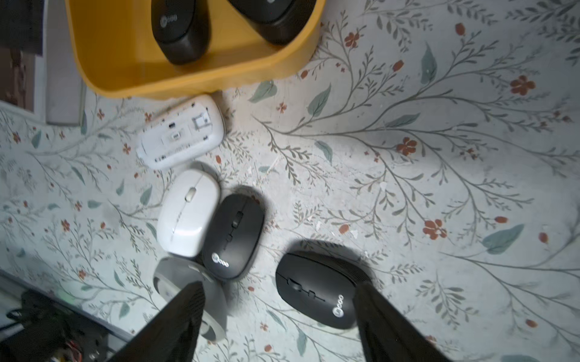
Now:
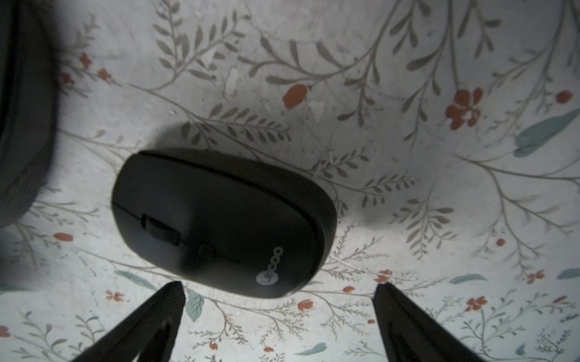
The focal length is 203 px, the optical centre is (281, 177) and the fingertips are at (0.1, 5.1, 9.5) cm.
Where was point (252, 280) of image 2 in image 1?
[331, 312]
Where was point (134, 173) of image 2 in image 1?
[285, 261]
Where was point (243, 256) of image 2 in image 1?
[326, 298]
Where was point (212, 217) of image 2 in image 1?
[313, 280]
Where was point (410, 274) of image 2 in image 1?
[453, 343]
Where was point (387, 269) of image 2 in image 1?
[429, 334]
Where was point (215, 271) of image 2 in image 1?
[315, 307]
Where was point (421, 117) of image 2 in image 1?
[409, 234]
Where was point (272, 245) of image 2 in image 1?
[338, 294]
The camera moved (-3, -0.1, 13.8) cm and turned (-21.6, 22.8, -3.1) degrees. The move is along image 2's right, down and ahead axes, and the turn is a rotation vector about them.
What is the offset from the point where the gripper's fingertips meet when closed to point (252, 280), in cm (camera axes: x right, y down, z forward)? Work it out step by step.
Same point in image 1: (331, 312)
Lens distortion: small, but non-square pixels can throw off triangulation
Depth ~ 8.6 cm
Right of the camera ~ -1.2 cm
Down from the camera ~ 4.1 cm
Offset = (right, down, depth) - fingertips = (-1.2, 4.1, 8.6) - (0.1, 5.1, 9.5) = (-1.3, -1.0, -0.9) cm
Would closing now pinch that exact spot? maybe
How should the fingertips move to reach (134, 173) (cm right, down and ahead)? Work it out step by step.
Same point in image 1: (285, 261)
Lens distortion: small
Corrected for the turn = (285, 261) rotated by (21.6, -22.8, 3.1) degrees = (200, 180)
Disparity in x = 200 - 134 = 66 px
Pixels from centre = 200 - 281 = -81 px
Depth = (focal length * move right - pixels from centre * move ahead) / disparity = (203 * (-3) - (-81) * 13.8) / 66 = (-609 - (-1117.8)) / 66 = 508.8 / 66 = 7.7 cm
Right of the camera = (x - centre x) * depth / focal length = (134 - 281) * 7.7 / 203 = -5.6 cm
Down from the camera = (y - centre y) * depth / focal length = (173 - 177) * 7.7 / 203 = -0.2 cm
Offset = (right, down, depth) - fingertips = (-5.6, -0.2, 7.7) - (0.1, 5.1, 9.5) = (-5.7, -5.3, -1.8) cm
Would closing now pinch that exact spot? no
